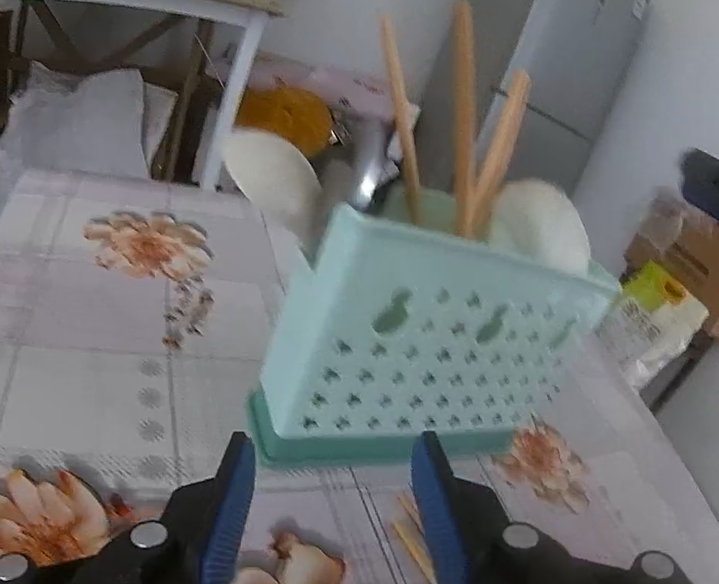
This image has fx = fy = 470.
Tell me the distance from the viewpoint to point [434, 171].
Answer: Roughly 196.4 cm
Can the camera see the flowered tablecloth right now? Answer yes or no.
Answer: Yes
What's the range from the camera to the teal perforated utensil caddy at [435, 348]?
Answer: Roughly 22.2 cm
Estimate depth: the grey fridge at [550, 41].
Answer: Roughly 155.5 cm
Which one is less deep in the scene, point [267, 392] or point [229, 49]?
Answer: Point [267, 392]
